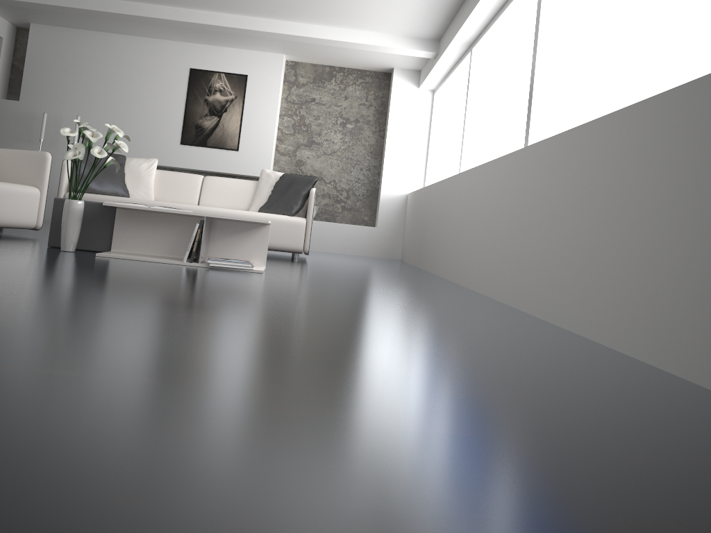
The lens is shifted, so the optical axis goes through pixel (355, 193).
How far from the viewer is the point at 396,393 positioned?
1212 mm

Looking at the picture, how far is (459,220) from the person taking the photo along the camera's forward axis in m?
4.75

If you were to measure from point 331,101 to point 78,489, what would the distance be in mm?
7766

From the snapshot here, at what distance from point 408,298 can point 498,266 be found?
74 centimetres

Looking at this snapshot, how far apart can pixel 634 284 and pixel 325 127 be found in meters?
6.46

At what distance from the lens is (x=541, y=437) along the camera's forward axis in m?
1.03

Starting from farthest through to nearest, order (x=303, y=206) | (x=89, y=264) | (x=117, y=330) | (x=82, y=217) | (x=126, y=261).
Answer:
(x=303, y=206) > (x=82, y=217) > (x=126, y=261) > (x=89, y=264) > (x=117, y=330)

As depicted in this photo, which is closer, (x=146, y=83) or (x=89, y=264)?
(x=89, y=264)

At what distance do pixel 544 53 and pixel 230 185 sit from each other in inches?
132

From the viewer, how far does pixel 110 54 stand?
7863 millimetres

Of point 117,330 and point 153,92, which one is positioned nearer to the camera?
point 117,330

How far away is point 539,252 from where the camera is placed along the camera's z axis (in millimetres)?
2956

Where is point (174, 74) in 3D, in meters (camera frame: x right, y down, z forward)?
(-2.34, -1.53, 7.90)

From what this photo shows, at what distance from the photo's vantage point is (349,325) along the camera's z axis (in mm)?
2004

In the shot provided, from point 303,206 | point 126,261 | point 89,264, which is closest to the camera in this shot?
point 89,264

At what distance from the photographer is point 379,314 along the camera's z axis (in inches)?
93.7

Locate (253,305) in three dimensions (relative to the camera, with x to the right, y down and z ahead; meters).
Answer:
(-0.37, 0.41, 2.25)

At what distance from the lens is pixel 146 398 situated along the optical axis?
1.01 m

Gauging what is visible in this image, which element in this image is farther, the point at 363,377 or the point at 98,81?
the point at 98,81

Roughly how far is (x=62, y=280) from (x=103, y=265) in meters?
0.74

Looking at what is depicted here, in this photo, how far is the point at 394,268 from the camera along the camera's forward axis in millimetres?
5831

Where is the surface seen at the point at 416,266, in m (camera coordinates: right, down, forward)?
(0.66, 0.79, 6.57)

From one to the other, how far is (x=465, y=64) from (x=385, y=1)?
1.25m
